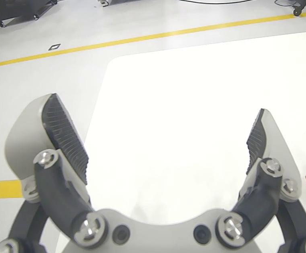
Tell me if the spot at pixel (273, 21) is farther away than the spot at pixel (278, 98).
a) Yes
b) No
a
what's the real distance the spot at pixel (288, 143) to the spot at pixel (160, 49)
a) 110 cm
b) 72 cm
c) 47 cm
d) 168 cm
d
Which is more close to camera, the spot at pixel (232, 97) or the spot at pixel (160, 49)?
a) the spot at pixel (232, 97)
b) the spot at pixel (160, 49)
a
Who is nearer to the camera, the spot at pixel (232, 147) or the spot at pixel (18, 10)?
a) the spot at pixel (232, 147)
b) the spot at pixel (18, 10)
a
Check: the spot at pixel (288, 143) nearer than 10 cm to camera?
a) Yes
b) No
b
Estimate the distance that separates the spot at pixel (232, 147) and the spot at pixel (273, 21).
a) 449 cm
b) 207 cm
b
